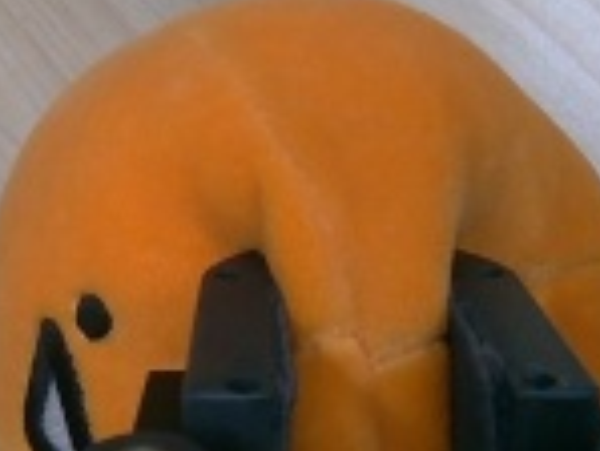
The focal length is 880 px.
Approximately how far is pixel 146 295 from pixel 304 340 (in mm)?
29

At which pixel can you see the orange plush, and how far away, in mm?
[316,179], 92 mm

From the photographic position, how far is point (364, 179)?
93 mm

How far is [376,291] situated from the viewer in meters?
0.09

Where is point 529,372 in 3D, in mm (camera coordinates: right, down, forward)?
(20, 13, 77)

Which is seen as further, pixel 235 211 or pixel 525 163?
pixel 525 163

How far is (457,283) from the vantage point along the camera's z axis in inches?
3.73

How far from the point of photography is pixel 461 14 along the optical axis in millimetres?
233

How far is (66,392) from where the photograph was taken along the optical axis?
0.408ft

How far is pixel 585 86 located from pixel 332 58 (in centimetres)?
13.8

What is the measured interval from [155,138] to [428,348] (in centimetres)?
4.4

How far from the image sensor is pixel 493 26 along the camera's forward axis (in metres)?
0.23

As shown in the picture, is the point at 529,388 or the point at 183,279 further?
the point at 183,279

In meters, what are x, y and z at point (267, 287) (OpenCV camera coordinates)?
(-0.003, 0.007, 0.091)

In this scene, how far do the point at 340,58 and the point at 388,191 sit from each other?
0.02 meters

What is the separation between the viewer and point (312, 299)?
8.7cm

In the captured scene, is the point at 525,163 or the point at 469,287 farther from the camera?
the point at 525,163

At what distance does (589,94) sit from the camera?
0.23 meters
